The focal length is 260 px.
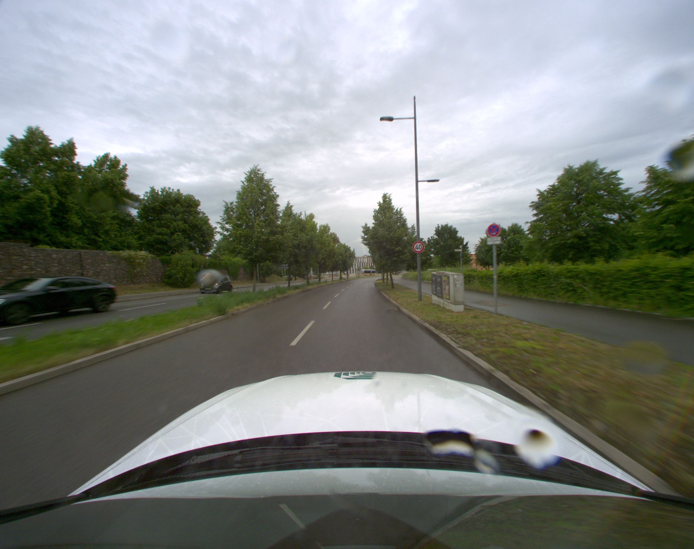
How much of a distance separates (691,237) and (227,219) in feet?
91.4

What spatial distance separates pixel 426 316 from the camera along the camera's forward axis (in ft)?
28.3

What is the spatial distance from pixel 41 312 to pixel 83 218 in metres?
21.2

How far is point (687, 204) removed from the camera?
1564 centimetres

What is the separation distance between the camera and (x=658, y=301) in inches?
279

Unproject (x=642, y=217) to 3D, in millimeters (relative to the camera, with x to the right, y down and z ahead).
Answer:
(19722, -3700, 17642)

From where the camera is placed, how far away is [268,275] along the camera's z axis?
47.9 metres

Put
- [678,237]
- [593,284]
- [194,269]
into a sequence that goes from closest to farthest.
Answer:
[593,284], [678,237], [194,269]

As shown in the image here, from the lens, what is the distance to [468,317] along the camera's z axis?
26.6 feet

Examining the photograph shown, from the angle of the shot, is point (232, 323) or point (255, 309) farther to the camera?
point (255, 309)

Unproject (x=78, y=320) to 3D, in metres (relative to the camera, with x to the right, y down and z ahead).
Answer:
(-10.22, 1.74, 9.71)

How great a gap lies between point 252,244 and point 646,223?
1014 inches

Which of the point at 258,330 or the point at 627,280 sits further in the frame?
the point at 627,280

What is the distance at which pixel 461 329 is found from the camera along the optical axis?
20.5ft

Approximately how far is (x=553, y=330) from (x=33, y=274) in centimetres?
2699

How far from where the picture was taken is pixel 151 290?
23708mm

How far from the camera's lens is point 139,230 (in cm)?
3009

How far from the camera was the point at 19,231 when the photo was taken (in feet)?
62.1

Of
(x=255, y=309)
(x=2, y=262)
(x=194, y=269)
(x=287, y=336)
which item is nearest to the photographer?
(x=287, y=336)

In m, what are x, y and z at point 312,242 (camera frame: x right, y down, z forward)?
(-3.51, -2.68, 23.03)

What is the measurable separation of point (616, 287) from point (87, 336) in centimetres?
1457

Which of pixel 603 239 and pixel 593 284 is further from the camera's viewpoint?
pixel 603 239

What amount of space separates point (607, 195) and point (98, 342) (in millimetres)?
31743
